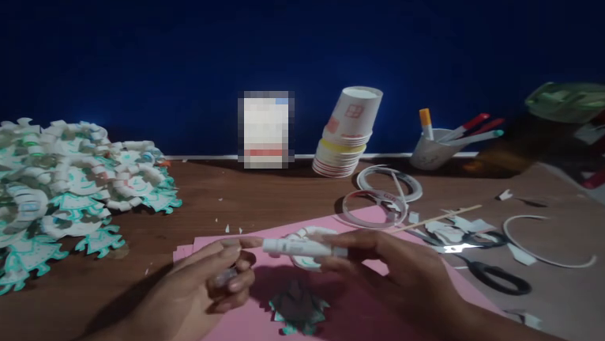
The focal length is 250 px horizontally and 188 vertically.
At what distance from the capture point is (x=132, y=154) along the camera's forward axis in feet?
1.186

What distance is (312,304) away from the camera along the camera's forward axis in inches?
10.11

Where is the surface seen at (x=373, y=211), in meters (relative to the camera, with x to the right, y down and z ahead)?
(0.101, 0.081, 0.394)

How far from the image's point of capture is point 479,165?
52.1cm

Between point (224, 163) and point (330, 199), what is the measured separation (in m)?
0.207

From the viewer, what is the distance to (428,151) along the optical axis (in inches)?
18.60

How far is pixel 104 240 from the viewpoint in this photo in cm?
27.6

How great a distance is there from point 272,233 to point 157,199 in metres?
0.184

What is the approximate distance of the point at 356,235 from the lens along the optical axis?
21.8 cm

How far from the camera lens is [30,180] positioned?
0.270 m

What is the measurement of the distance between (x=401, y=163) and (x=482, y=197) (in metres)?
0.141

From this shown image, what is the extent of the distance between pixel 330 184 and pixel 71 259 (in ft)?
1.283

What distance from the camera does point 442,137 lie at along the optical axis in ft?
1.551

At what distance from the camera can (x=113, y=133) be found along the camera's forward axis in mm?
1396

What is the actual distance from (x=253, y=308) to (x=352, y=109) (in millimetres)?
337

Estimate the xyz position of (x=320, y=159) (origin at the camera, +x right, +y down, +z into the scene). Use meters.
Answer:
(0.027, -0.025, 0.440)

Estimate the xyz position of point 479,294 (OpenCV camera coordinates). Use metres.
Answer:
(0.188, 0.180, 0.305)

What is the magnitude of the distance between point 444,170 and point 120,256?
21.66 inches
